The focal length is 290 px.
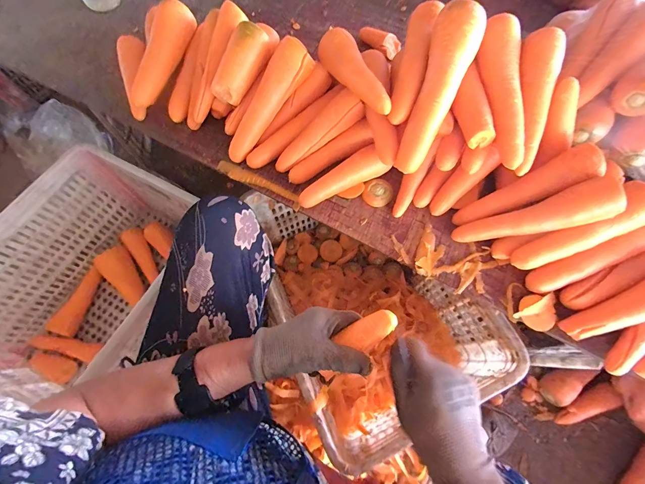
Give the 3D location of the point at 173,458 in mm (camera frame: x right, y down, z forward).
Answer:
(-132, 192, 259)

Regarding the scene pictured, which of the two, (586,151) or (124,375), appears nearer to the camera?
(124,375)

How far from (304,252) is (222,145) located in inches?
14.41

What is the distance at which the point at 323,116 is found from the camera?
0.488 meters

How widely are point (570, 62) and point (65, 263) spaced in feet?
3.589

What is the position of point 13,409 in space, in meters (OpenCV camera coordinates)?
(-0.262, 0.143, 0.248)

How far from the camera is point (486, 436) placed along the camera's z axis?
2.037ft

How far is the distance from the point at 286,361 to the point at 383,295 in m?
0.458

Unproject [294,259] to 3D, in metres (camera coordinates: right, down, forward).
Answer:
(-0.078, 0.050, 0.809)

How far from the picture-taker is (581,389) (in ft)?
2.229

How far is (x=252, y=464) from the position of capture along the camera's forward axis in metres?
0.279

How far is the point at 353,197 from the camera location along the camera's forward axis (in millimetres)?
507

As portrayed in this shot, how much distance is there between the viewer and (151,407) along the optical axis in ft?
0.992

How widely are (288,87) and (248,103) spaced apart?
2.98 inches

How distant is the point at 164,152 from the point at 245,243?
698mm

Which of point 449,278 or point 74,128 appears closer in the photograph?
point 449,278

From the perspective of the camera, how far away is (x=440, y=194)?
0.490 m

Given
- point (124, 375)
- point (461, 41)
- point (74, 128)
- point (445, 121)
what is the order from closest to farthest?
point (124, 375) < point (461, 41) < point (445, 121) < point (74, 128)

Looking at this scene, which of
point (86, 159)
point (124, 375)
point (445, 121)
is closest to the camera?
point (124, 375)

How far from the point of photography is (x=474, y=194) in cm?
49.7

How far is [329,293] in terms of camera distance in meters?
0.728

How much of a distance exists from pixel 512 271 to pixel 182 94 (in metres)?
0.655

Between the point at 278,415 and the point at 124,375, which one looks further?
the point at 278,415
